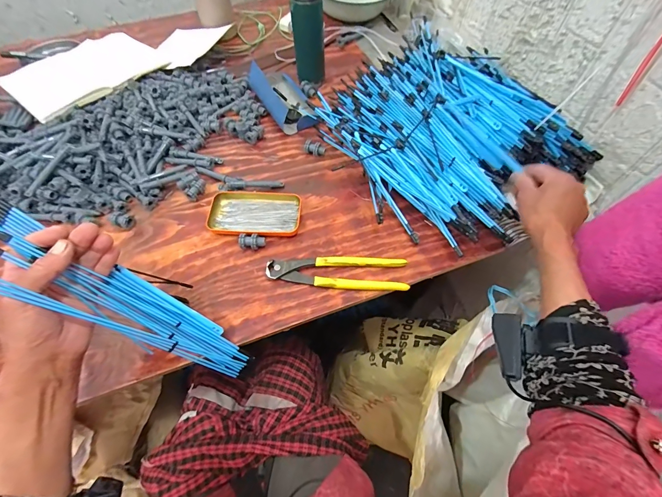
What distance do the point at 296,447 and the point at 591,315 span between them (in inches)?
18.21

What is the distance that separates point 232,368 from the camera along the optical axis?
42.3 cm

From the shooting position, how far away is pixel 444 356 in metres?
0.504

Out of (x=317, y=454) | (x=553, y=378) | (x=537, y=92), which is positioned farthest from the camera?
(x=537, y=92)

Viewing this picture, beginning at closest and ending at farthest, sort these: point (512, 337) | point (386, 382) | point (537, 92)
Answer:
point (512, 337)
point (537, 92)
point (386, 382)

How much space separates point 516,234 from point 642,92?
254 millimetres

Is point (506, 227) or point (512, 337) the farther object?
point (506, 227)

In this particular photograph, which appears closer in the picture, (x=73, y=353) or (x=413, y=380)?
(x=73, y=353)

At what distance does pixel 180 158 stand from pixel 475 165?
50.8 cm

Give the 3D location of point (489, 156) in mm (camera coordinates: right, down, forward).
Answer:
(258, -150, 515)

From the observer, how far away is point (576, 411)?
0.872 ft

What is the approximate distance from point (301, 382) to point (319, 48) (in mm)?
667

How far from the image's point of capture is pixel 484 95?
22.38 inches

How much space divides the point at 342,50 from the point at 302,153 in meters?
0.368

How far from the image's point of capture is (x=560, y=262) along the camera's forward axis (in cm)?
36.0

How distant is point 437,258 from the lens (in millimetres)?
484

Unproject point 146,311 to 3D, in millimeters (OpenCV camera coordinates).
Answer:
(-214, 74, 369)

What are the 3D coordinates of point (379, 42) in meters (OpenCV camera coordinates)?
(0.127, -0.541, 0.833)

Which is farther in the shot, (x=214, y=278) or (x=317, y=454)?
(x=317, y=454)

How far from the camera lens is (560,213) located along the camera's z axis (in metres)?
0.399

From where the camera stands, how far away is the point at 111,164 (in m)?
0.559

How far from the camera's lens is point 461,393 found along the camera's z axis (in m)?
0.673

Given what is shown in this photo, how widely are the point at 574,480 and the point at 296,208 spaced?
444 millimetres
